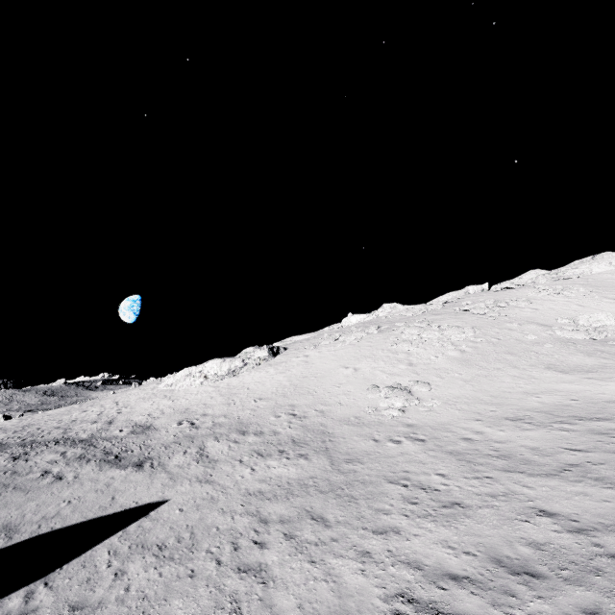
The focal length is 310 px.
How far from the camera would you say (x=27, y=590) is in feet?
28.3

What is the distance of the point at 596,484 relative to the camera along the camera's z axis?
9727 mm

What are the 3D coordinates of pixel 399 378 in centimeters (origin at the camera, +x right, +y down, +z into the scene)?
(716, 551, 2398)

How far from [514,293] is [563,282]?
933 centimetres

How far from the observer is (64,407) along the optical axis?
43.7 meters

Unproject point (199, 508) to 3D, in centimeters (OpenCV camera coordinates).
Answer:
(-422, 785, 1199)

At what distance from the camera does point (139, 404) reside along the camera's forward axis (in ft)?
107

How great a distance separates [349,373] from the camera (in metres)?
27.0

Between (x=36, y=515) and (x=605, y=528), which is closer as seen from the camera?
(x=605, y=528)

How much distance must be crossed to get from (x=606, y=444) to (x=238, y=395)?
24.3 m

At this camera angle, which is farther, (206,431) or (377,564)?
(206,431)

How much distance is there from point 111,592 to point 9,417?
187 feet

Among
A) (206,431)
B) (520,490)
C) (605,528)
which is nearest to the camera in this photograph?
(605,528)

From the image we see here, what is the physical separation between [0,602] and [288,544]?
7807mm

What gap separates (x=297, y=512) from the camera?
1097cm

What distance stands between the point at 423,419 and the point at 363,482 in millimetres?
6757

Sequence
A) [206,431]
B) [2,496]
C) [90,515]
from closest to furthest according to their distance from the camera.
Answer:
[90,515] → [2,496] → [206,431]

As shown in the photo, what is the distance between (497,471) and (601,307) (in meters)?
32.0

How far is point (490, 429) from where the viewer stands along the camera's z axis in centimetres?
1512

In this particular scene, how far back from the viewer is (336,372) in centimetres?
2792

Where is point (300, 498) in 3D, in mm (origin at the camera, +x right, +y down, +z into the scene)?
(-279, 7381, 11898)

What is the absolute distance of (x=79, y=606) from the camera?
26.0 feet

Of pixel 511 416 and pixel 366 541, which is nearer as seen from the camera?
pixel 366 541
